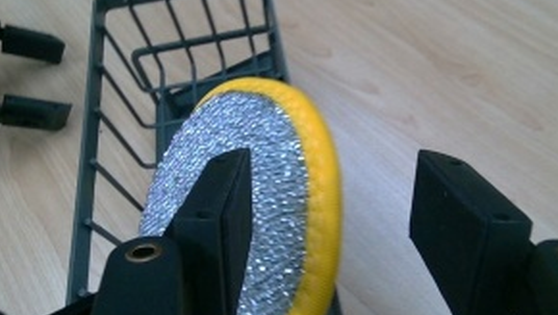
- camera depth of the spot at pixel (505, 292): 2.9 inches
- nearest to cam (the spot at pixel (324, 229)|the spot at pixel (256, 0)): the spot at pixel (324, 229)
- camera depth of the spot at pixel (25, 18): 14.9 inches
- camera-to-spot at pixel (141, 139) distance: 11.9 inches
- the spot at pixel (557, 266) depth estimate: 2.5 inches
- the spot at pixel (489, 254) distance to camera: 2.8 inches
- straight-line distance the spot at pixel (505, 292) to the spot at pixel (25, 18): 16.9 inches
